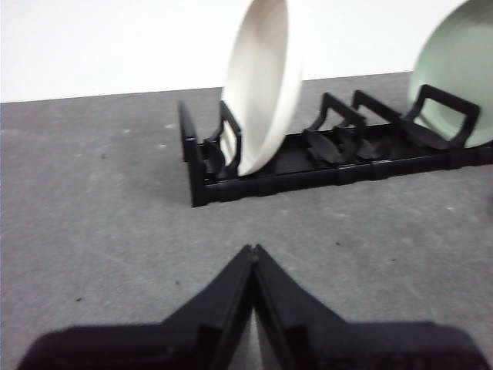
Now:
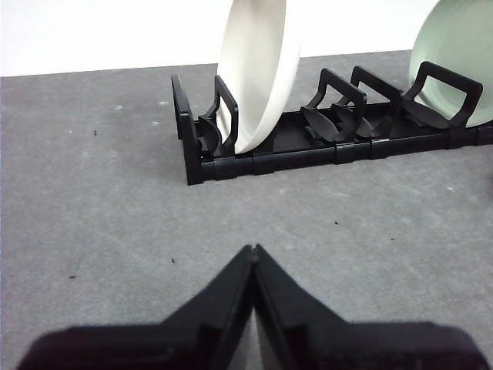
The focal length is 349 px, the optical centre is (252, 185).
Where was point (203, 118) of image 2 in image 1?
[208, 141]
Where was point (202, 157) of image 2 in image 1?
[206, 179]
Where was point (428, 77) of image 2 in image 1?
[427, 99]
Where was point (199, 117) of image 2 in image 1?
[204, 140]
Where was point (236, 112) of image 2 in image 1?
[240, 135]
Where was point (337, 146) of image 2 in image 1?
[339, 168]
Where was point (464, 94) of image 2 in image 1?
[463, 116]
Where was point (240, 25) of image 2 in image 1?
[243, 52]
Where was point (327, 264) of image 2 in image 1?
[329, 285]
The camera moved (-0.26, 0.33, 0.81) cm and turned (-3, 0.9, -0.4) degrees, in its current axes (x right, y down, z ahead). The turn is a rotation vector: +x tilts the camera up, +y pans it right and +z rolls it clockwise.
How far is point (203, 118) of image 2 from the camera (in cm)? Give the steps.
Match in image 1: (208, 141)
Lens distortion: small
Without the rotation = (208, 141) rotated by (3, -0.9, 0.4) degrees = (202, 122)
Disparity in y = 122 - 118 = 4 px, too small to triangulate
Depth: about 43.0 cm
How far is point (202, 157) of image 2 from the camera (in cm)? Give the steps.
Match in image 1: (206, 179)
Lens distortion: small
Without the rotation = (206, 179) rotated by (3, -0.9, 0.4) degrees = (200, 160)
Disparity in y = 160 - 157 = 3 px, too small to triangulate
Depth: about 37.1 cm
